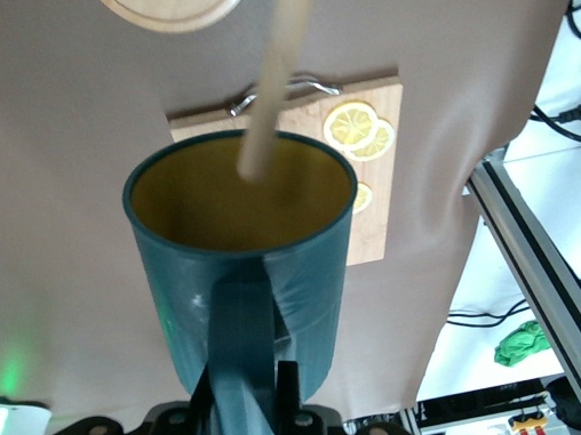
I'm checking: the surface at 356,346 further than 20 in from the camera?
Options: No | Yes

Yes

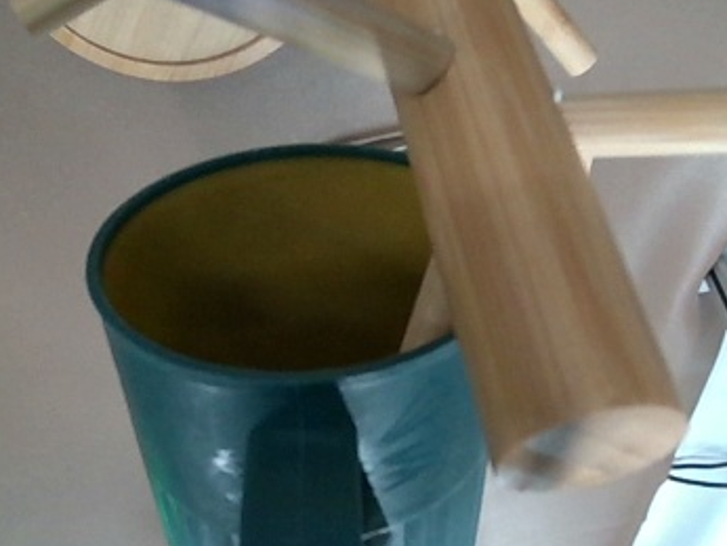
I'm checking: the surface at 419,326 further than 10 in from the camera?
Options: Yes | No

No

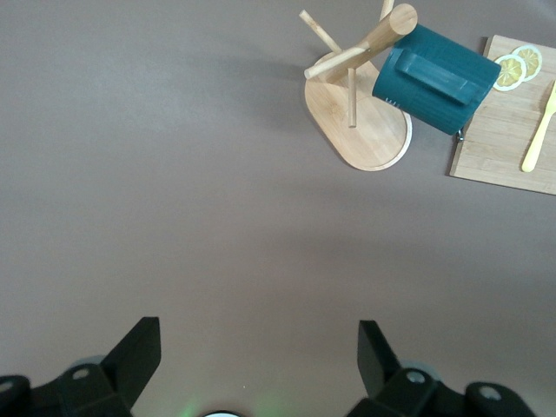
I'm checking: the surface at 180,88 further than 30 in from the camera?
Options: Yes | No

No

